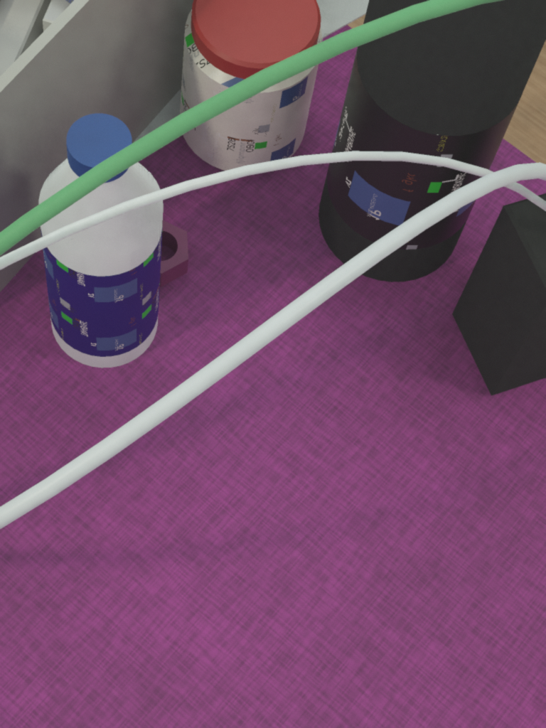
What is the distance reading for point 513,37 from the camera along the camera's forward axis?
0.62 m

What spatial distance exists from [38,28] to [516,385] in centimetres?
36.7

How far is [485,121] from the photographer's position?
68.4 centimetres

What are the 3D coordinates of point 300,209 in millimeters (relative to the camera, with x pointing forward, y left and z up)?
(843, -17, 95)

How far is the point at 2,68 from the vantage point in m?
0.82

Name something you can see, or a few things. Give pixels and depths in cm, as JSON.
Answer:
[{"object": "jar", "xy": [237, 54], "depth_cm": 75.2}]

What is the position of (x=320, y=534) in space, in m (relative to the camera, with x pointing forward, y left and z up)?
(0.757, -0.026, -0.094)

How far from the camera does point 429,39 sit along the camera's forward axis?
2.062 feet

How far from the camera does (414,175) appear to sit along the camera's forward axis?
0.72 metres

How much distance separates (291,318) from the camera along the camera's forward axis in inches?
19.70

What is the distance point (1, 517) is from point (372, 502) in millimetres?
309

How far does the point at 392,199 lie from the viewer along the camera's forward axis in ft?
2.45

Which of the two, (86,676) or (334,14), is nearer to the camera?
(86,676)

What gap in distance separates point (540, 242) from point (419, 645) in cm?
22.3

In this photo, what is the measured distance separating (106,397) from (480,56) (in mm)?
289

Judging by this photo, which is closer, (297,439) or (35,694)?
(35,694)

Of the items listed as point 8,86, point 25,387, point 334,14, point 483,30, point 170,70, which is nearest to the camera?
point 483,30

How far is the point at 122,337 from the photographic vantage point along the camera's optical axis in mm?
755
